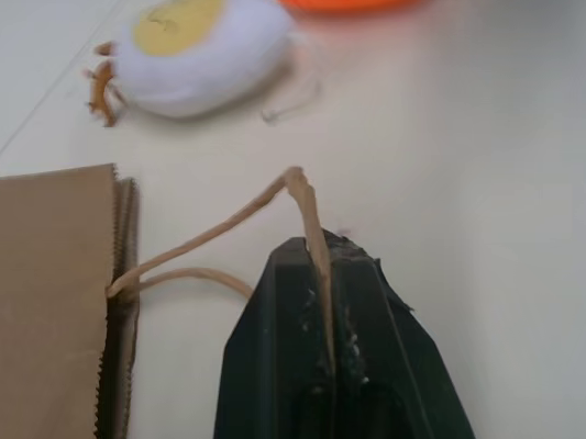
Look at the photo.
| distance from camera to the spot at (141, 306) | 5.9 inches |
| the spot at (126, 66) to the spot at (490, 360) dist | 7.5 inches |
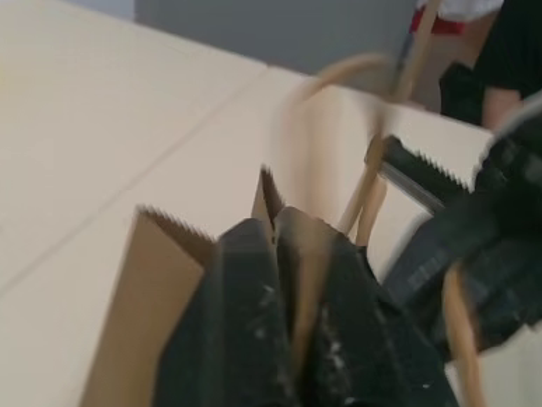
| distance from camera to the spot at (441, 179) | 7.1 inches |
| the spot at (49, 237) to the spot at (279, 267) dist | 12.3 inches |
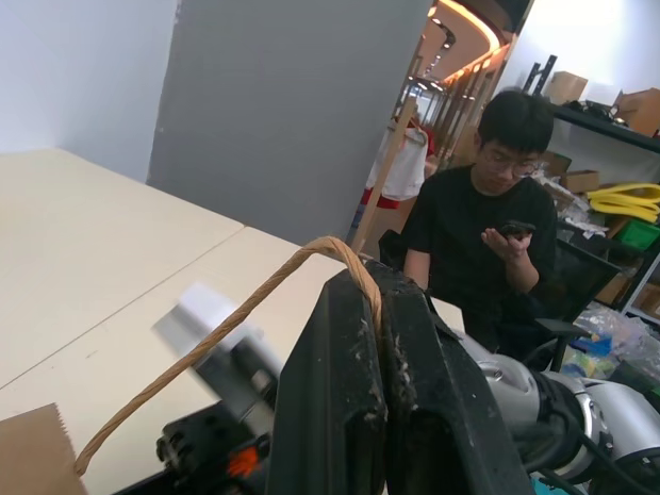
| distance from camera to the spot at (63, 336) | 13.6 inches |
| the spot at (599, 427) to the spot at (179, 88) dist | 36.4 inches |
